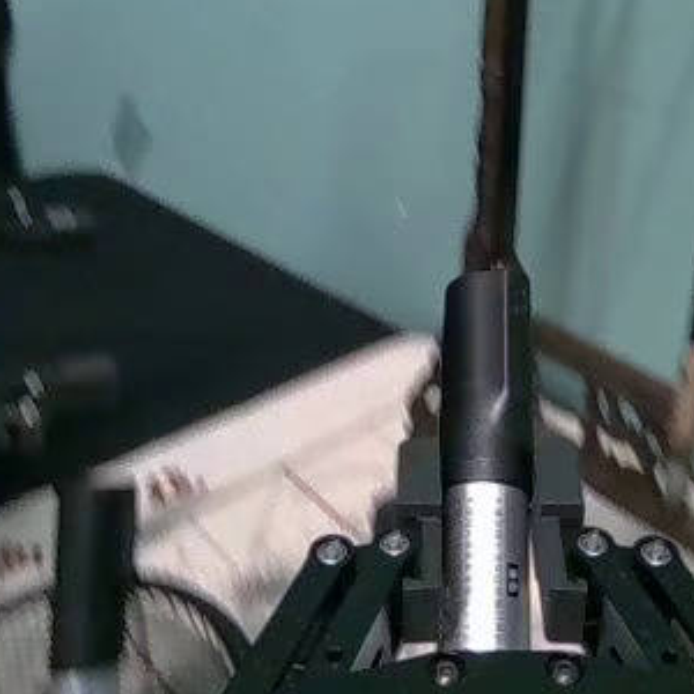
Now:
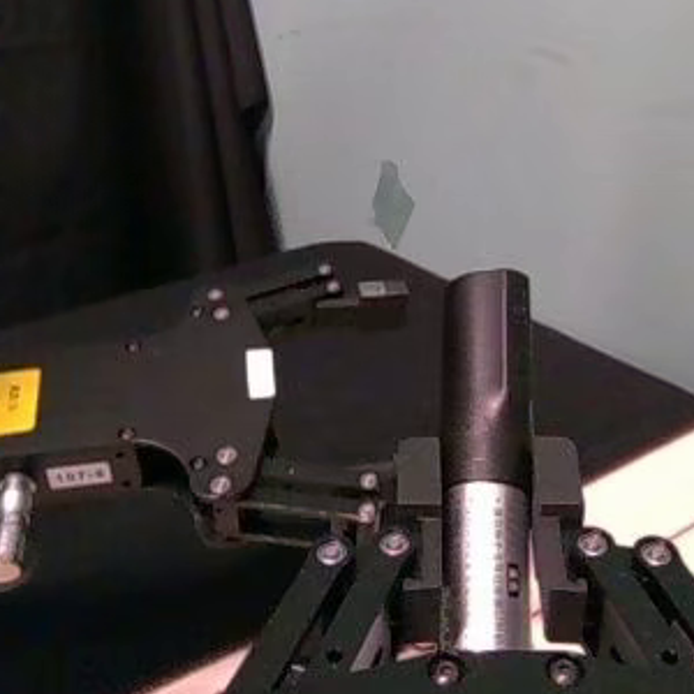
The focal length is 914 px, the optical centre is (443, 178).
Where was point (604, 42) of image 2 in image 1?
[322, 1]
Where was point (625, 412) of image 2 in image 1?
[319, 335]
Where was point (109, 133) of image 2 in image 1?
out of view
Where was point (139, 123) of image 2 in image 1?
out of view
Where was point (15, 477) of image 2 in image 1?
out of view
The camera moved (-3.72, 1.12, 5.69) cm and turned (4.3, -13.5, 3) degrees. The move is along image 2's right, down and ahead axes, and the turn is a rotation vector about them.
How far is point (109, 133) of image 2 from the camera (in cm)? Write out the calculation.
In image 1: out of view, so can't triangulate
Depth ≈ 91.3 cm
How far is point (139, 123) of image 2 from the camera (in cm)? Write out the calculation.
In image 1: out of view, so can't triangulate
Depth ≈ 93.2 cm
